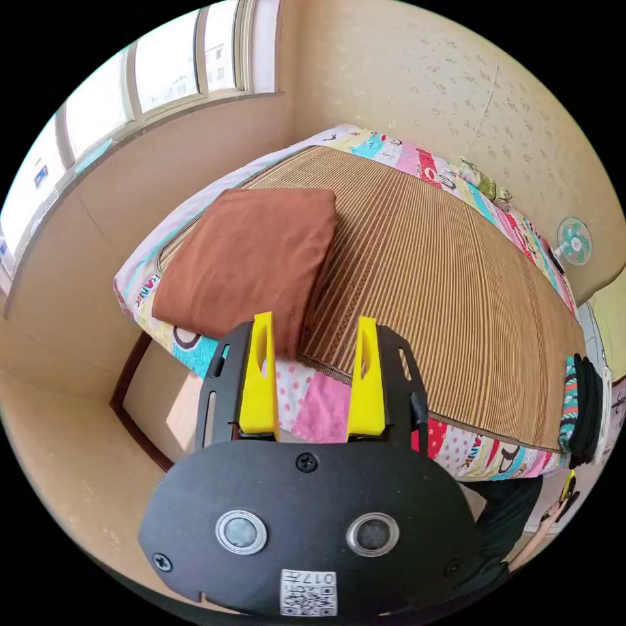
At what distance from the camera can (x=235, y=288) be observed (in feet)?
0.89

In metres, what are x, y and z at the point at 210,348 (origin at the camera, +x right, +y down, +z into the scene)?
(-0.169, 0.046, 0.263)

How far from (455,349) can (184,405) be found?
1.33 meters

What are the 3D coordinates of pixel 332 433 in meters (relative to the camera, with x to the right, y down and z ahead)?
(0.025, 0.173, 0.249)

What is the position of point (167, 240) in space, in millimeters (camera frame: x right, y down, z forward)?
(-381, -202, 350)

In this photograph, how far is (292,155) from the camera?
0.61 metres

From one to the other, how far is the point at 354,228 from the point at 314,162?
1.504 feet

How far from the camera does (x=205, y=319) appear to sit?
260mm

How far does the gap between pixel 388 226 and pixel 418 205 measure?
24.3 centimetres

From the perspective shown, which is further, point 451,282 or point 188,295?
point 451,282

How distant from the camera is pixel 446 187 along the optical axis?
665mm

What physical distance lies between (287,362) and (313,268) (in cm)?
15.5

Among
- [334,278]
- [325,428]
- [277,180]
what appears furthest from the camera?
[277,180]

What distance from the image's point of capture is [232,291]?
26.9 centimetres

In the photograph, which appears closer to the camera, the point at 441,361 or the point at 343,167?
the point at 441,361

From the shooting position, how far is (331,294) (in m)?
0.34

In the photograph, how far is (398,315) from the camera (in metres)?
0.33

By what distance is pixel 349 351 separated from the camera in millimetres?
298

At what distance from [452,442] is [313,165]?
0.94 meters

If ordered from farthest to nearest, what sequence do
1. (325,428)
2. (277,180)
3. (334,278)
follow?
(277,180) → (334,278) → (325,428)

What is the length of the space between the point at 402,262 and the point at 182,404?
4.336 ft

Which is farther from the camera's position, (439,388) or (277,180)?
(277,180)

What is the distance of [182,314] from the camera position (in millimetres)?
262
